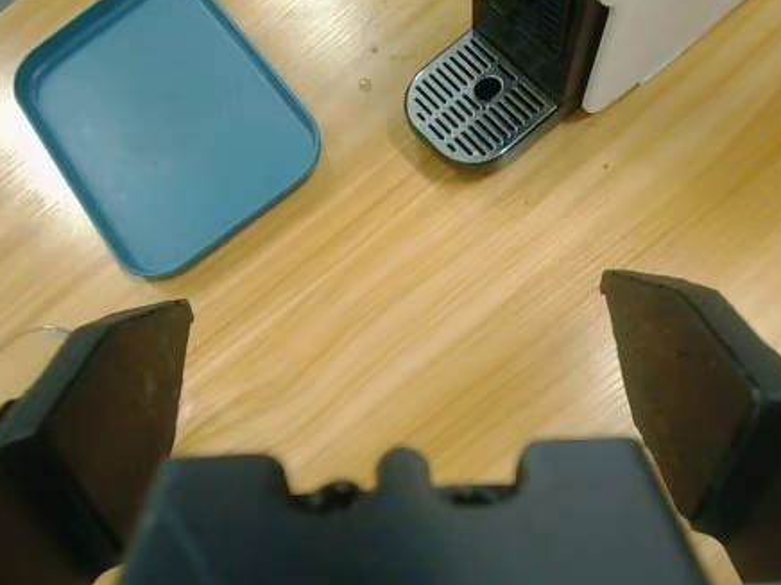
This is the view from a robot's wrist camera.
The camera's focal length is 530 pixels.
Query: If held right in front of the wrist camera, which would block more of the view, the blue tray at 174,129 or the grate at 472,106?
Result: the blue tray
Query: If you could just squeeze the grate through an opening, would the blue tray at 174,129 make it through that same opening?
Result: no
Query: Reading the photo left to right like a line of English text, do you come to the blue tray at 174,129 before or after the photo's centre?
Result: before
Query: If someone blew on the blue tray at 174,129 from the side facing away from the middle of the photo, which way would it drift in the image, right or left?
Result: right
